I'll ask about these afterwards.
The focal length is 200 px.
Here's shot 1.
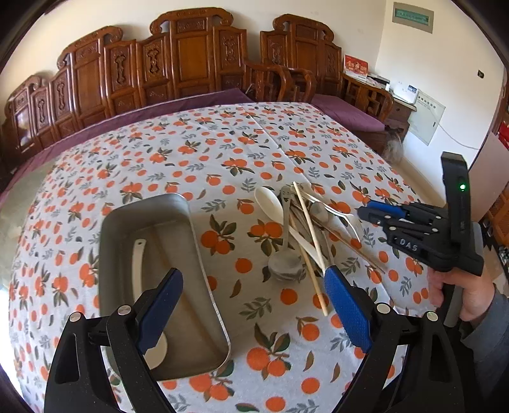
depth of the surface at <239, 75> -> 1029 mm
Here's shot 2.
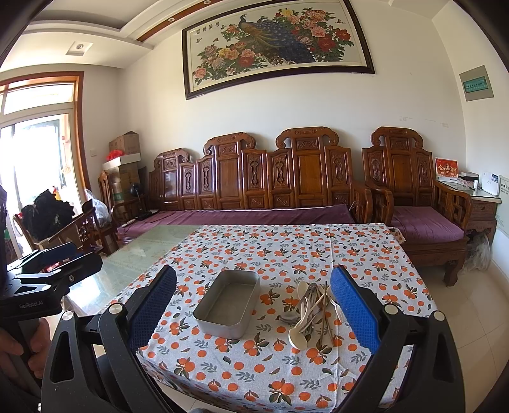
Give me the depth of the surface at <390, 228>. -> 857 mm
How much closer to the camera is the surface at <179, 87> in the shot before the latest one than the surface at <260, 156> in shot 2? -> 673 mm
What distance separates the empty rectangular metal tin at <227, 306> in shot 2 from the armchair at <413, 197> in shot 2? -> 1613 mm
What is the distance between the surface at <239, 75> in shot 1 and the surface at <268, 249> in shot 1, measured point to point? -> 1238 mm
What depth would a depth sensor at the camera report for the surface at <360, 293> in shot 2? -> 84 mm
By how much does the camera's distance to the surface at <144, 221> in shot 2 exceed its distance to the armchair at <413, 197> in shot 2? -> 492 mm
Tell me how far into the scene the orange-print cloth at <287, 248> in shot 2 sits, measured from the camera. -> 760 mm
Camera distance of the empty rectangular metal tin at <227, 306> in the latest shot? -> 492 mm
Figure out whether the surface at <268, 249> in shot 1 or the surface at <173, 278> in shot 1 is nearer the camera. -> the surface at <173, 278> in shot 1
